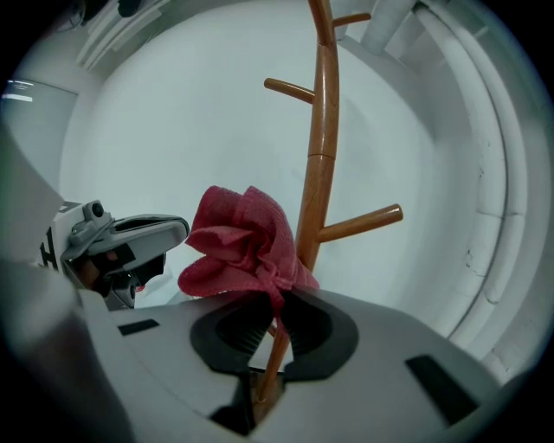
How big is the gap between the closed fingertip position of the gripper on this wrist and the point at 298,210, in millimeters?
291

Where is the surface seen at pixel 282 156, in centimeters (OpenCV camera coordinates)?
(1.4, -17.8, 35.6)

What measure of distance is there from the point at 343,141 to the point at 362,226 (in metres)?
0.340

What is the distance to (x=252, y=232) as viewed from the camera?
0.095 meters

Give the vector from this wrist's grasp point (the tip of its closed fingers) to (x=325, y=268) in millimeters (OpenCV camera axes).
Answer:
(165, 118, 300)

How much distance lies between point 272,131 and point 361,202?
0.346 meters

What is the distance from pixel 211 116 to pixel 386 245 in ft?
2.445

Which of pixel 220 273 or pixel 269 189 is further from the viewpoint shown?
pixel 269 189

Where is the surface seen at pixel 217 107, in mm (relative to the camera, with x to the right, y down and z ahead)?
(-199, -365, 332)

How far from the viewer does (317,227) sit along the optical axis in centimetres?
14.4

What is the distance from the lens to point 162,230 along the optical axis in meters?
0.102

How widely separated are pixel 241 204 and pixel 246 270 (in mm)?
51

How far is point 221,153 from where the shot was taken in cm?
35.8

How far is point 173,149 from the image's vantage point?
1.181 ft

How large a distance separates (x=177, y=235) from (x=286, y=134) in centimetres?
37.2

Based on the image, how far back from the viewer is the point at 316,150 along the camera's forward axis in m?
0.132

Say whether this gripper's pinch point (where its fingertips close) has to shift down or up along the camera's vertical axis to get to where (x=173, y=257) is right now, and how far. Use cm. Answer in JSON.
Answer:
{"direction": "down", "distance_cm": 9.8}

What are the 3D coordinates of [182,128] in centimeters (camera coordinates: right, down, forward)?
(-34.1, -31.9, 34.7)

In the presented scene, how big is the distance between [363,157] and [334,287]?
450 millimetres

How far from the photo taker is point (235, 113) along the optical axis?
1.099 ft

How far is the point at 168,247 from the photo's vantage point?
0.364ft

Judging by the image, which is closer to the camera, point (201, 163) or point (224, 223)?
point (224, 223)

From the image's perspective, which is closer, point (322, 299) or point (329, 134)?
point (322, 299)

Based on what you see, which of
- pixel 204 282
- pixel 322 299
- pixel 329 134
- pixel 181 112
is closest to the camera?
pixel 322 299

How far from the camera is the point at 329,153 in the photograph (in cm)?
13.3

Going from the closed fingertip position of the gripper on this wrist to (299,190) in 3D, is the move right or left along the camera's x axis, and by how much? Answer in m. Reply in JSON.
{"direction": "right", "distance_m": 0.068}

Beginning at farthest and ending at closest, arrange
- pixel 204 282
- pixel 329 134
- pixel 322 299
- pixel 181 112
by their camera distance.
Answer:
pixel 181 112, pixel 329 134, pixel 204 282, pixel 322 299
